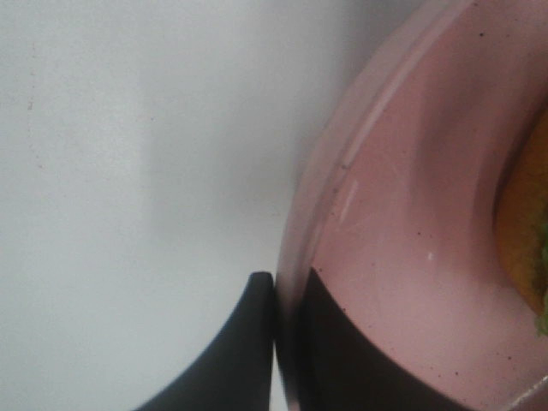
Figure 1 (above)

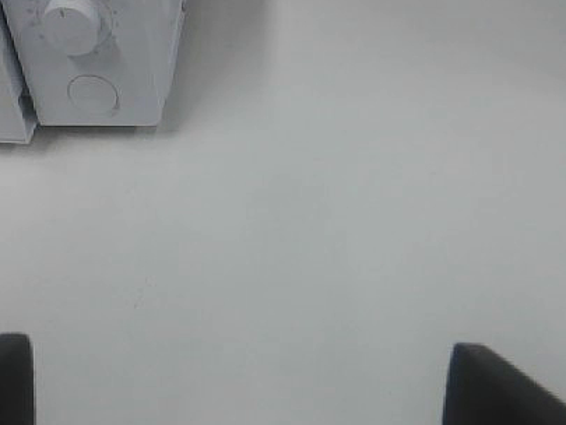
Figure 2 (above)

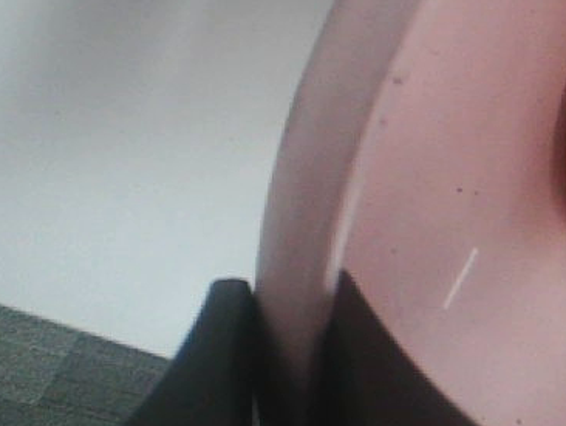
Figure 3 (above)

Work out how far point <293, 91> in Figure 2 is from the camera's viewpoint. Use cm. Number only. 56.0
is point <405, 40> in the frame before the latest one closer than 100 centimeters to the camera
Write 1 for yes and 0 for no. 1
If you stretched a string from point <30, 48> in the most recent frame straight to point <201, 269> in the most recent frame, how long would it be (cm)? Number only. 9.4
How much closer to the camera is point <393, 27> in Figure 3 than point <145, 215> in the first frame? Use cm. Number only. 7.6
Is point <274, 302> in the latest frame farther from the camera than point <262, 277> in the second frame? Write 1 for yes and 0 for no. 0
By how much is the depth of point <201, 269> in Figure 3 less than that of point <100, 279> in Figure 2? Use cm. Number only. 17.1
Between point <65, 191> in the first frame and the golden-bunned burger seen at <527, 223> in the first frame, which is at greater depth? point <65, 191> in the first frame
